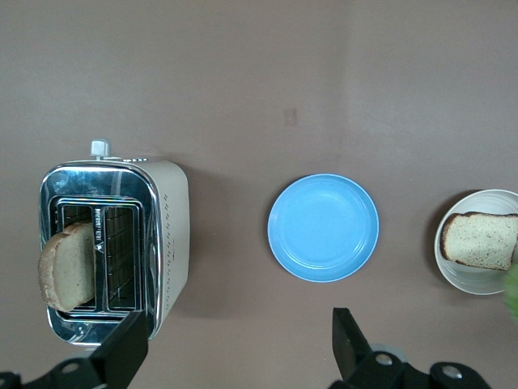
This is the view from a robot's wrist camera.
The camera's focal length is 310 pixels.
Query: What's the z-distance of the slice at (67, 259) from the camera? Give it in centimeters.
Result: 37.6 cm.
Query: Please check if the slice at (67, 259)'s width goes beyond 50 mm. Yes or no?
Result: Yes.
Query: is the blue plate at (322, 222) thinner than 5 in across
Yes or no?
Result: No.
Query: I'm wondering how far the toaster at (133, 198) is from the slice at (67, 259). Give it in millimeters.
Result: 107 mm.
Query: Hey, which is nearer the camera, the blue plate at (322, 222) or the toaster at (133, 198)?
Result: The toaster.
